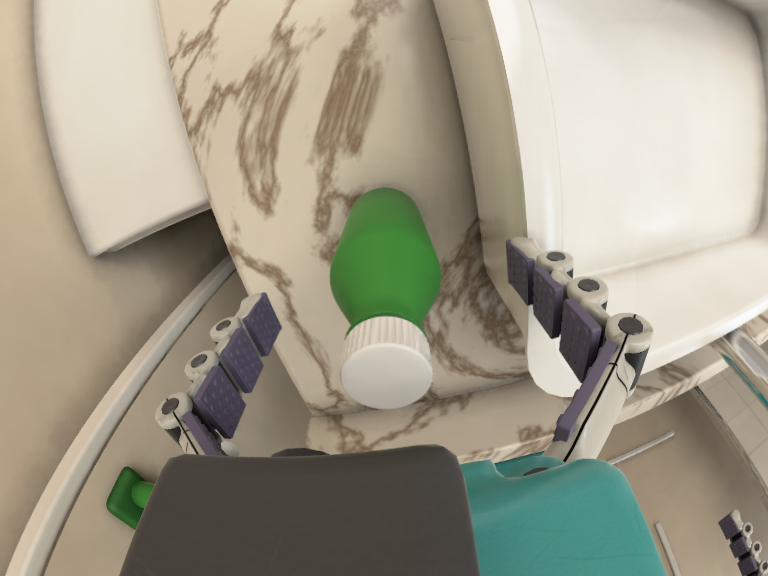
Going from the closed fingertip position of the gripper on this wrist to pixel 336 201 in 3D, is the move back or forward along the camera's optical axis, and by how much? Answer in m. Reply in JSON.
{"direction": "forward", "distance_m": 0.105}

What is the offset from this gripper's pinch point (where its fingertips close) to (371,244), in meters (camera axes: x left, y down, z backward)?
(0.007, -0.019, 0.002)

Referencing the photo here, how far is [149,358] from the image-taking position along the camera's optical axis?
1.013 ft

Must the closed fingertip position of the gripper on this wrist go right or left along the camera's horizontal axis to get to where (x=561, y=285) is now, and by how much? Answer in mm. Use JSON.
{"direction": "right", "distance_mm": 59}

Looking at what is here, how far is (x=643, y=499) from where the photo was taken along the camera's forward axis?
3.382ft

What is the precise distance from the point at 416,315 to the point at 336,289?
44 millimetres

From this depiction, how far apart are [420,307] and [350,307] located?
3.0cm

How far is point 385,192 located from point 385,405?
0.530ft

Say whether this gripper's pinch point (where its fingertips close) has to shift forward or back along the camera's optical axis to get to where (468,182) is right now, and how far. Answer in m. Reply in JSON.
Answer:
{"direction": "forward", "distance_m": 0.096}

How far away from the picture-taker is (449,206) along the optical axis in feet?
0.84

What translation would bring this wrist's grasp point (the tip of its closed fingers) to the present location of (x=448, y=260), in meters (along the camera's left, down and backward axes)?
(-0.056, -0.024, -0.130)

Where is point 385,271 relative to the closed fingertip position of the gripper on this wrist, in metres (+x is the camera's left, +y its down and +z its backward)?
(0.000, -0.006, 0.014)

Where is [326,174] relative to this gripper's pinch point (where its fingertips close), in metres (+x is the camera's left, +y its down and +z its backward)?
(0.047, -0.090, -0.094)

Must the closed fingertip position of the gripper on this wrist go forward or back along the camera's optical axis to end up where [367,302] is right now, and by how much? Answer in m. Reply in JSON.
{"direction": "back", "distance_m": 0.022}

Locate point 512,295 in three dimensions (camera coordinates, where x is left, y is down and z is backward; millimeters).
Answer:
(-86, 5, -204)

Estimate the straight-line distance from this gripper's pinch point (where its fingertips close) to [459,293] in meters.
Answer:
0.16

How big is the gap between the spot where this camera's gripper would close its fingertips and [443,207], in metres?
0.13

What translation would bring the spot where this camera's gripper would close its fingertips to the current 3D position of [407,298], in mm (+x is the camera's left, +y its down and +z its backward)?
(-8, 5, 19)

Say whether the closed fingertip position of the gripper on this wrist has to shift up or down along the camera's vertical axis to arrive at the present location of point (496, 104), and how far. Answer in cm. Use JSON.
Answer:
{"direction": "up", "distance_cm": 9.4}

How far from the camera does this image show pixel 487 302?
0.30 metres
